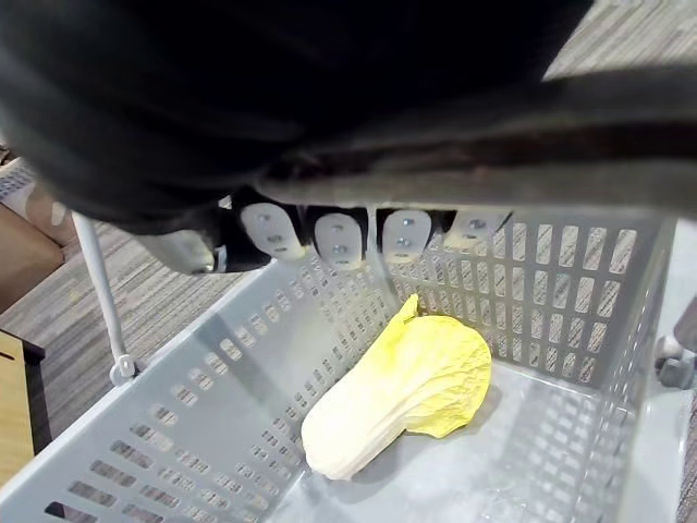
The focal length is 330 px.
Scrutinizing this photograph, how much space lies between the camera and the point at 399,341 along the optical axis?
0.30m

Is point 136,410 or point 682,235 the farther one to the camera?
point 136,410

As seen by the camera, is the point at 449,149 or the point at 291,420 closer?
the point at 449,149

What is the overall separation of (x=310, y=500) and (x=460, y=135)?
325mm

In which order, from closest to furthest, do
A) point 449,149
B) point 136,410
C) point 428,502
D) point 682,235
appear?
point 449,149
point 682,235
point 136,410
point 428,502

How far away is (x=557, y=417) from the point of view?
0.863ft

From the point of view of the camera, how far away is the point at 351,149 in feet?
0.19

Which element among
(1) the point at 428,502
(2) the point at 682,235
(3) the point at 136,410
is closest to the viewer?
(2) the point at 682,235

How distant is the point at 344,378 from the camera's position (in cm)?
29.4

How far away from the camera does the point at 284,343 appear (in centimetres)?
26.4

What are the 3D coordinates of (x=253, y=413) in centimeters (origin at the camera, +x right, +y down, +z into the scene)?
(-6.8, 10.8, 25.6)

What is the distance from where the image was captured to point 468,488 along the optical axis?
9.97 inches

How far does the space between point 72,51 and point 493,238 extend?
0.778 feet

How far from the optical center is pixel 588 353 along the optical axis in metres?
0.24

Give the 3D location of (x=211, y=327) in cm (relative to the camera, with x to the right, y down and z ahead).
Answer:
(-8.5, 3.5, 21.9)

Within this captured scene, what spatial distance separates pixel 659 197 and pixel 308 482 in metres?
0.33

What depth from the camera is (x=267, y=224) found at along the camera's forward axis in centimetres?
9.1

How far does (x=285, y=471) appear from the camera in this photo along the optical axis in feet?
0.96

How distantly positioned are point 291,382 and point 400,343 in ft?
0.34

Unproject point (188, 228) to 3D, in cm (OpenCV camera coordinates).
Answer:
(-3.8, -1.1, 8.2)

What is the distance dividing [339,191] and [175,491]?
25.4 cm

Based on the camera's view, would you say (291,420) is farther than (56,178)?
Yes

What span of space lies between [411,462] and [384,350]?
93 millimetres
